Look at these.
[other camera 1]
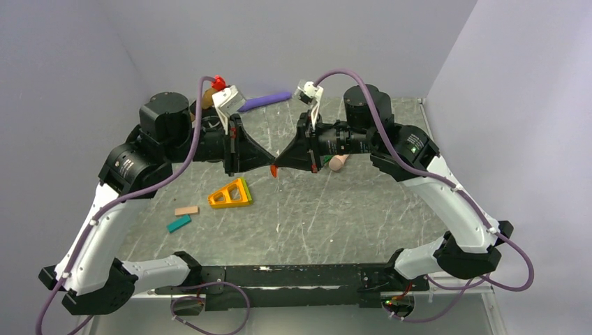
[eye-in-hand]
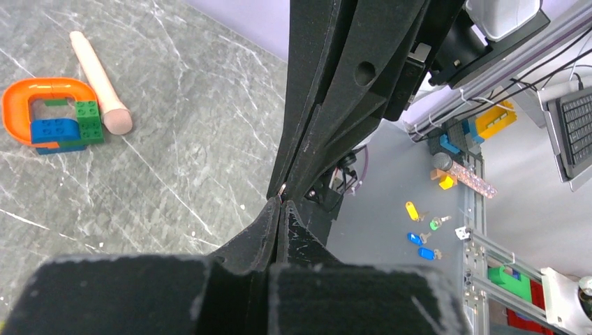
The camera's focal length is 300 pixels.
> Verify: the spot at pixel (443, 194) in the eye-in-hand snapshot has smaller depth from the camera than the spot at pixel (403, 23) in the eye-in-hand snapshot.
no
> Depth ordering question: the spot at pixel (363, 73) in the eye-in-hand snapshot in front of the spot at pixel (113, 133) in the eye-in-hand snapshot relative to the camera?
yes
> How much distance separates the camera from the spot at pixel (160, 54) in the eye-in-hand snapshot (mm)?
Roughly 669 millimetres.
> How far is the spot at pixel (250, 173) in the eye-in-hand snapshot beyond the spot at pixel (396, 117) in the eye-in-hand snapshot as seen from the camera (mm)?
I'd say 463 millimetres.
